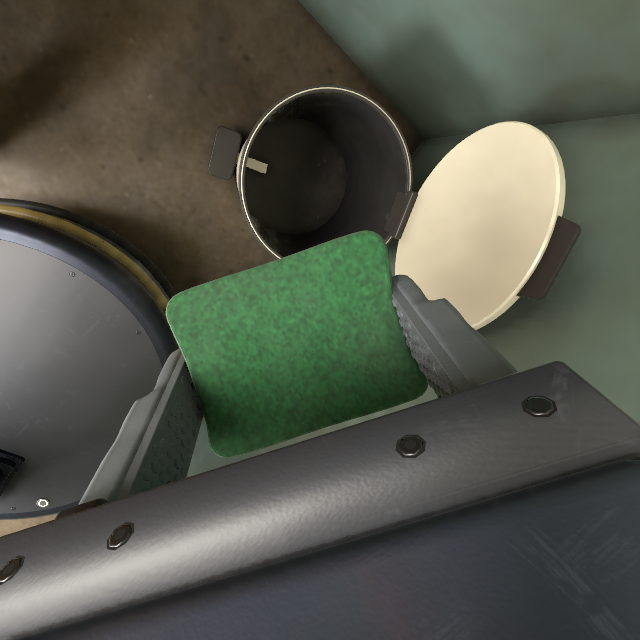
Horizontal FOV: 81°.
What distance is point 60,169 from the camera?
2.402ft

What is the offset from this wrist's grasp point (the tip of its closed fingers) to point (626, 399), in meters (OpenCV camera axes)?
(0.233, 0.052, 0.116)

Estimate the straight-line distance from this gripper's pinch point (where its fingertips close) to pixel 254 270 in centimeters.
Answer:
3.1

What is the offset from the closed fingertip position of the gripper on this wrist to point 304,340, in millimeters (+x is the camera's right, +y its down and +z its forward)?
(5, 2, -15)

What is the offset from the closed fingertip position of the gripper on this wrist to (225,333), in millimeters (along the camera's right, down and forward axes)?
(-24, 0, -16)

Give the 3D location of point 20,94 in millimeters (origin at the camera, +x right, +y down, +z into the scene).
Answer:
(-542, -408, 677)

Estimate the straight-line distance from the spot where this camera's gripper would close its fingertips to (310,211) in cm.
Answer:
72.8

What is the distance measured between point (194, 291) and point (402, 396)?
8.6cm

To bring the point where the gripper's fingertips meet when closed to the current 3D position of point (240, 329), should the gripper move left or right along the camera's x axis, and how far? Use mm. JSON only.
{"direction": "left", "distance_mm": 19}

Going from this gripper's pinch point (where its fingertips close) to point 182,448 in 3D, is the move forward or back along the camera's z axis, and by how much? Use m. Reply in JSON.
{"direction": "back", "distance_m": 0.035}

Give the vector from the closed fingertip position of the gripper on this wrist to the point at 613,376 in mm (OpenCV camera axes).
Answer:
(236, 38, 131)

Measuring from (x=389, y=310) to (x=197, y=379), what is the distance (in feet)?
0.245

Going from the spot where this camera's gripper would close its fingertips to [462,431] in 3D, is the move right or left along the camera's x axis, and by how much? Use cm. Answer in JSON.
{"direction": "right", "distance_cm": 3.3}

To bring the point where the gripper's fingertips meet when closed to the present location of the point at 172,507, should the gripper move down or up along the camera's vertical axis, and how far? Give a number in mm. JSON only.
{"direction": "down", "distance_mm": 27}

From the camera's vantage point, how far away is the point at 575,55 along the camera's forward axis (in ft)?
1.312

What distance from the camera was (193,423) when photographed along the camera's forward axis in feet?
0.435

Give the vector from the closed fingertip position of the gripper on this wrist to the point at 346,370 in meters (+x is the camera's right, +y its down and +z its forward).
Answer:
(0.021, 0.013, -0.017)

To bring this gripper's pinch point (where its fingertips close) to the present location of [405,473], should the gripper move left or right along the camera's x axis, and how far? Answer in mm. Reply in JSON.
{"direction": "right", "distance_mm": 24}

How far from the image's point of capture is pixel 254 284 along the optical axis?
14.1 cm

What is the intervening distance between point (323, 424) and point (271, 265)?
0.063 m
